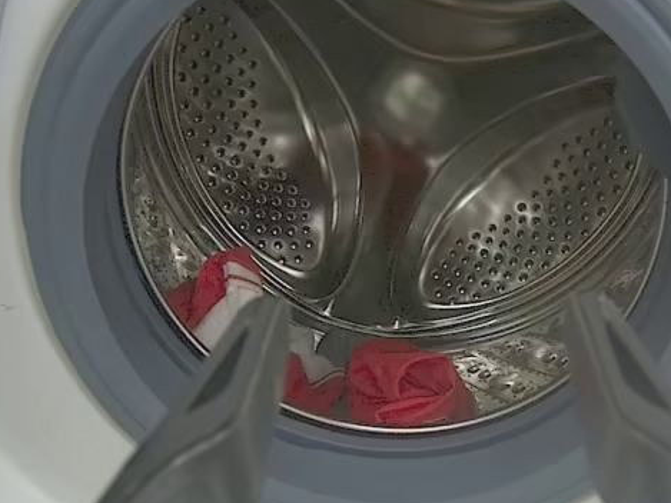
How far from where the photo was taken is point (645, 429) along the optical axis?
2.92 inches

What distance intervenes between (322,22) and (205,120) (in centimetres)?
14.9

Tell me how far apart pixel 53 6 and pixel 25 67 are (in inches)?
1.21

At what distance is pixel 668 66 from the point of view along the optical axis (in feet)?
0.892

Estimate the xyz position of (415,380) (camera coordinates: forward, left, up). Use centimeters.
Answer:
(52.0, -6.0, -9.6)

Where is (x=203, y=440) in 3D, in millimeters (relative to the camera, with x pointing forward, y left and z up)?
(83, 15, -22)

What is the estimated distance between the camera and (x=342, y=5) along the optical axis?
64.9 centimetres

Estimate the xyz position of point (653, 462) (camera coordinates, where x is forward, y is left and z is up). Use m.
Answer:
(0.071, -0.034, -0.023)

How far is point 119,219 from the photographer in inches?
16.87

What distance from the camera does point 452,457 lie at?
0.422 metres

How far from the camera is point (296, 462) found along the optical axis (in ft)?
1.371

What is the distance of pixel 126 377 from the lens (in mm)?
381

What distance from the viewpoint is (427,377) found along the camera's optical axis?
20.35 inches

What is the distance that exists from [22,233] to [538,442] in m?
0.290

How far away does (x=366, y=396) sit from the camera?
545mm
